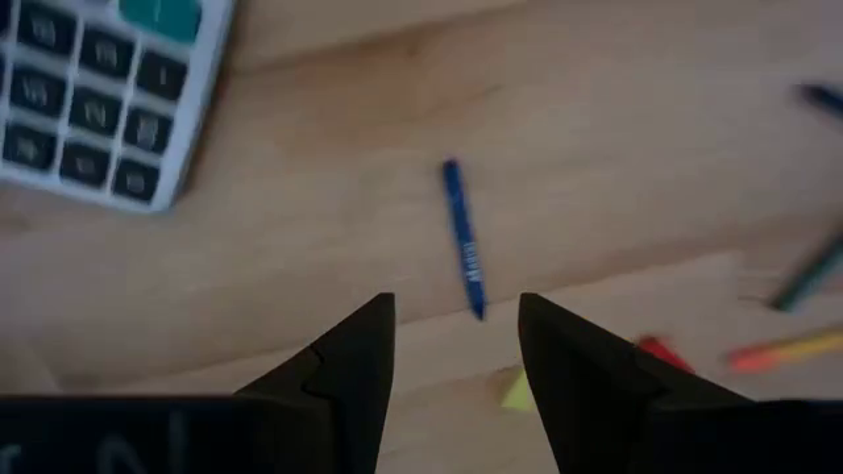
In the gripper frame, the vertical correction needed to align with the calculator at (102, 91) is 5.4 cm up.
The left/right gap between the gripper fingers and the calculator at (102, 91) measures 12.7 cm left.
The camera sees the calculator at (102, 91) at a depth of 15.3 cm.
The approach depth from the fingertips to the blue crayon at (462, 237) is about 10.5 cm.
